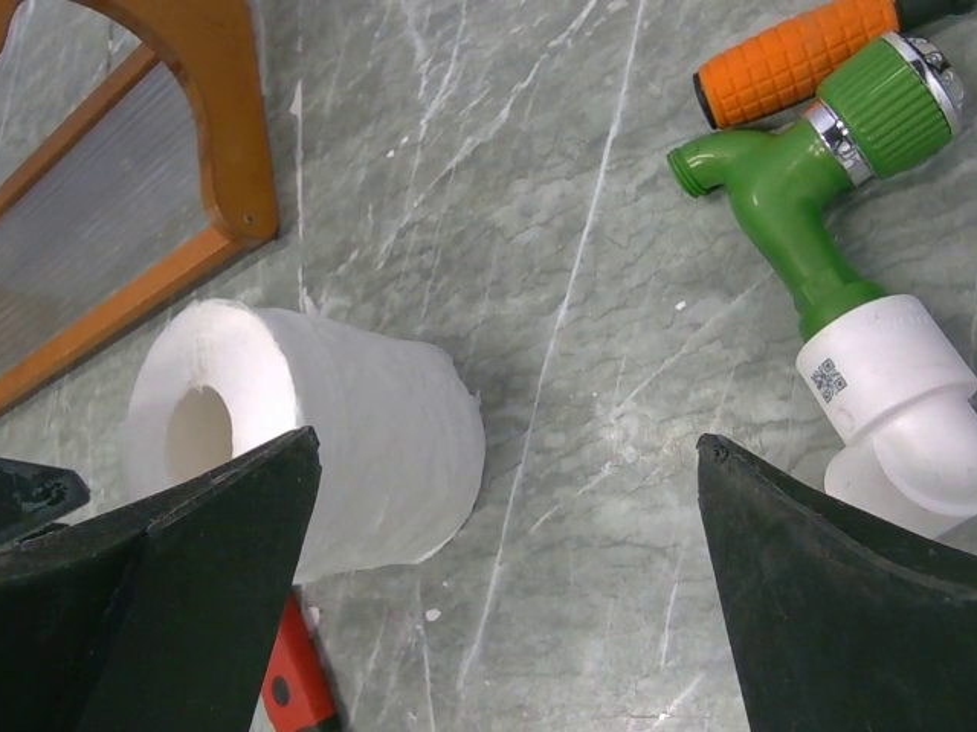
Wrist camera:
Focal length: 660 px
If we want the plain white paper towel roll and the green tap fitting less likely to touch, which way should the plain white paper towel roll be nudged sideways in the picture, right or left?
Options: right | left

left

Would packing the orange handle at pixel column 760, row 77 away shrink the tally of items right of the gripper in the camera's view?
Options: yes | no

yes

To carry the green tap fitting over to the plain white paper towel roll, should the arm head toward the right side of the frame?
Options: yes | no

no

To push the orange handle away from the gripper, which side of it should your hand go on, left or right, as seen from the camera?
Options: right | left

left

